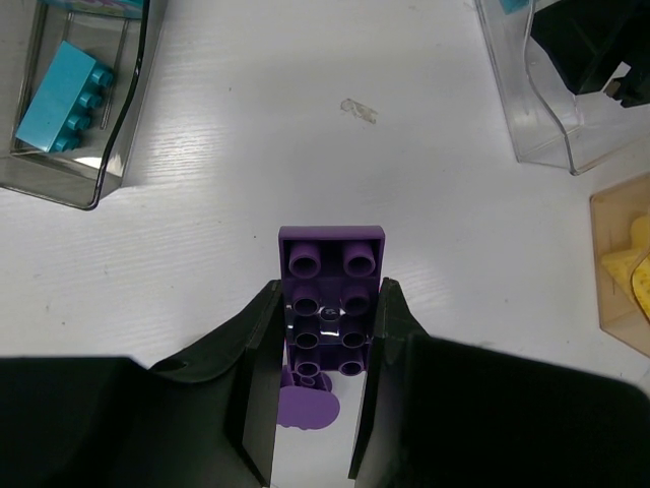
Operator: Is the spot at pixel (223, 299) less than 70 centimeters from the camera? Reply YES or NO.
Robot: YES.
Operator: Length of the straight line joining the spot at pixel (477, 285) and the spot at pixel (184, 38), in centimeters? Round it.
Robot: 31 centimeters.
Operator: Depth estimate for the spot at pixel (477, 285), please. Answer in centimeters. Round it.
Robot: 37 centimeters.
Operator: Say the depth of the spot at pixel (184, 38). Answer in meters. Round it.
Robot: 0.27 meters.
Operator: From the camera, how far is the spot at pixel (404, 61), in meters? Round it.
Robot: 0.30 meters.
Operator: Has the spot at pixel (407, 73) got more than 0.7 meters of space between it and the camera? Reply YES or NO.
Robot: NO.
